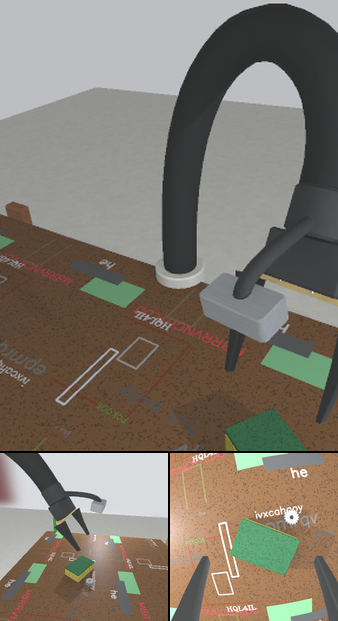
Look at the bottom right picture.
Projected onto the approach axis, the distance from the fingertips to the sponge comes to 79 millimeters.
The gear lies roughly 138 millimeters from the fingertips.
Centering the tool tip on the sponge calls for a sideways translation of 9 millimeters right.
